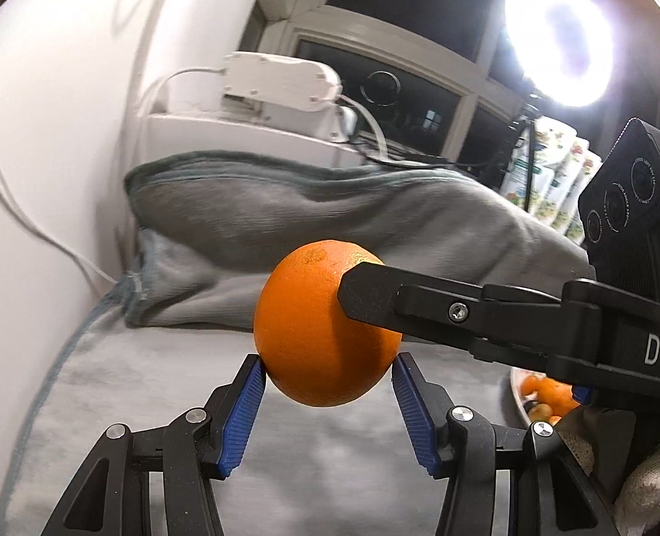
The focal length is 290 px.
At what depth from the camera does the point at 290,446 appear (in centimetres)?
18.4

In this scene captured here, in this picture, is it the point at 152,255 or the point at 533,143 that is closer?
the point at 152,255

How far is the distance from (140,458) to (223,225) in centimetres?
22.3

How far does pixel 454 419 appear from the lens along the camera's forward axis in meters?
0.07

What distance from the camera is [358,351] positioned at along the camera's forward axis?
0.10m

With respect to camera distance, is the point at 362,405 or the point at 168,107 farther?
the point at 168,107

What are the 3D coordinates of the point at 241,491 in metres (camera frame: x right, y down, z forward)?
(-0.059, 0.147, 0.141)

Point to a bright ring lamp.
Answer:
[559,40]

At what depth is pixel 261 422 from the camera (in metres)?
0.20

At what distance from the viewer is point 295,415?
8.25 inches

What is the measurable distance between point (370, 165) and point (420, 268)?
11.7 cm

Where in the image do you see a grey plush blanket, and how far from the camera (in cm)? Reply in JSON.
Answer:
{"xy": [288, 479], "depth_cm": 16.0}

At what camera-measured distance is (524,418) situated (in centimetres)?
22.1

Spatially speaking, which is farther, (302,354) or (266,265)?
(266,265)

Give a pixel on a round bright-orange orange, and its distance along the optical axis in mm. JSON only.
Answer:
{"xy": [323, 330], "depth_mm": 100}

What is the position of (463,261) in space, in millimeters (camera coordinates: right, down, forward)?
(142, -8, 284)

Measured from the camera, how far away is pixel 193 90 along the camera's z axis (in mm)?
322

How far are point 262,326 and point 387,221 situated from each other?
188mm

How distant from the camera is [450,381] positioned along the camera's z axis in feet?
0.95

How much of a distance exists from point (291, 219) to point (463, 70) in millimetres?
1015
